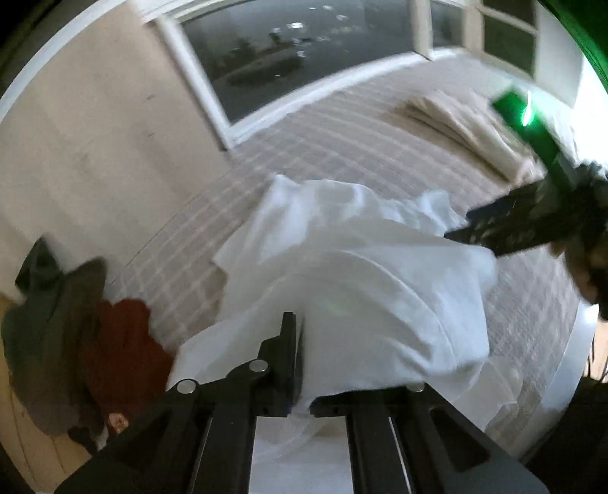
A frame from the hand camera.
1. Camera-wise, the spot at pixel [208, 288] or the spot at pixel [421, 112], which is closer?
spot at pixel [208, 288]
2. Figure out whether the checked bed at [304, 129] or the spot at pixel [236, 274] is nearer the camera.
spot at pixel [236, 274]
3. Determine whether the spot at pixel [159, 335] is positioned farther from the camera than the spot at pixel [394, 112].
no
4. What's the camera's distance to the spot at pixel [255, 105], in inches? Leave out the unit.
17.8
